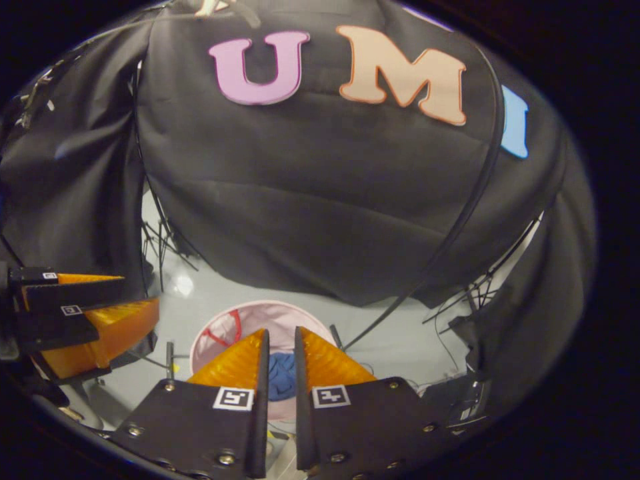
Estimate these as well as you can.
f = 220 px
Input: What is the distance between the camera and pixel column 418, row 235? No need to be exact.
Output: About 0.62 m from the camera.
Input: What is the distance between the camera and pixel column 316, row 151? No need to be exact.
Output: About 0.50 m from the camera.
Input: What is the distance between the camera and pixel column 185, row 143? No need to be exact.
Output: About 0.50 m from the camera.
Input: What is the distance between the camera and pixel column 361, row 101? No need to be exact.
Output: About 0.39 m from the camera.
